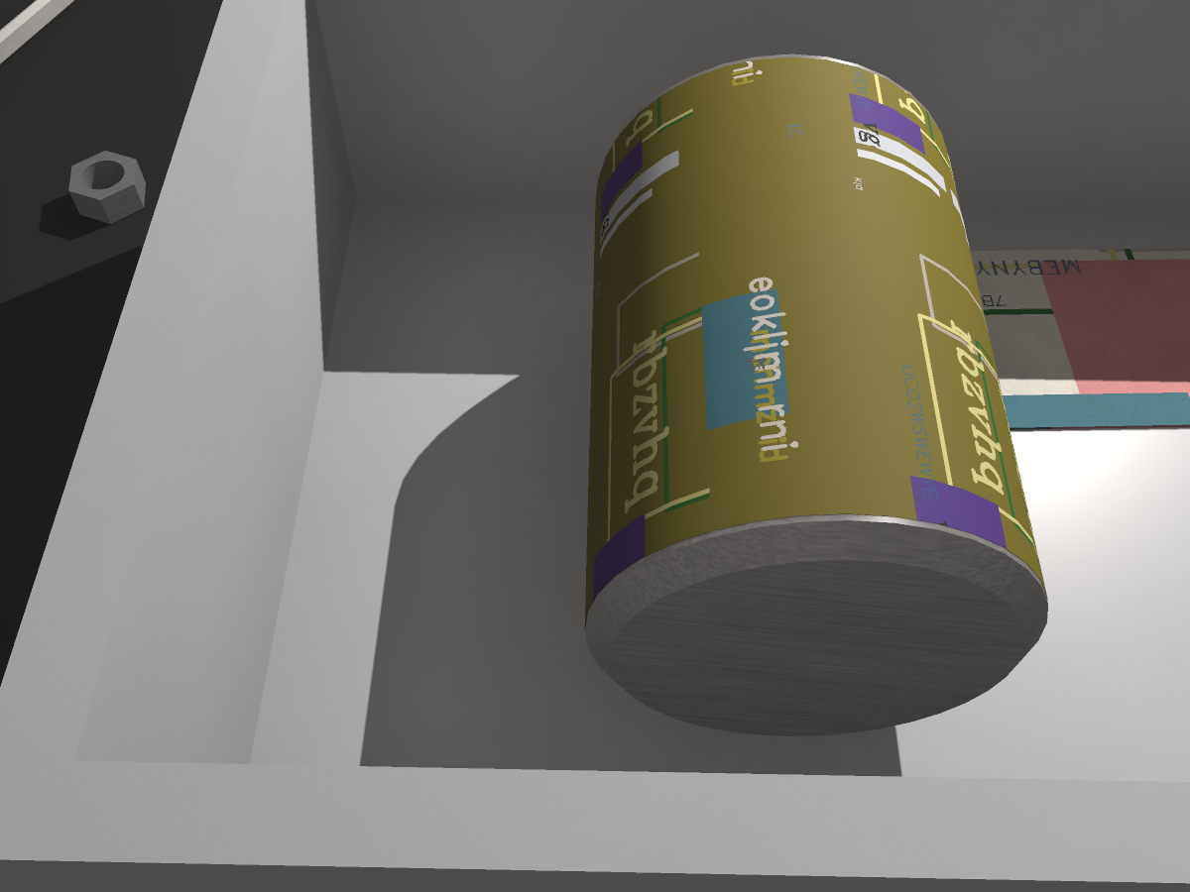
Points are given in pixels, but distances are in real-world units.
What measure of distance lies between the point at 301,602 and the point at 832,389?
120mm

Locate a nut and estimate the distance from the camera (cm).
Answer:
[104,176], 30.9 cm

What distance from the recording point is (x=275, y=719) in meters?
0.225

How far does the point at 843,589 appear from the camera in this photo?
17.3 cm

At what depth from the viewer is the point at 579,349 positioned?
0.277m

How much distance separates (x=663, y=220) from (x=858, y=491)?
68mm

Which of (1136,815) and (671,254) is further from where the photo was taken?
(671,254)

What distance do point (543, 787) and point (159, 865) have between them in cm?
4.6

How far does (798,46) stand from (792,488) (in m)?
0.138

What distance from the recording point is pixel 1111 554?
0.247 metres

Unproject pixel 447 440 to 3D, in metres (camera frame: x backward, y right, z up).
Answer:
(-0.262, -0.032, 0.001)

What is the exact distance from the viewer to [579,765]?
0.221 m

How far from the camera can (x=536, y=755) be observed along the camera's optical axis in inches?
8.72

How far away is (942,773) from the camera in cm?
22.0

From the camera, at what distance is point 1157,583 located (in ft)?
0.797

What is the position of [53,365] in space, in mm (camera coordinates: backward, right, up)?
(-278, -126, 19)

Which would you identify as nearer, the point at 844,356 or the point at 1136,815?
the point at 1136,815

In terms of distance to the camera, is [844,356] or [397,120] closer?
[844,356]
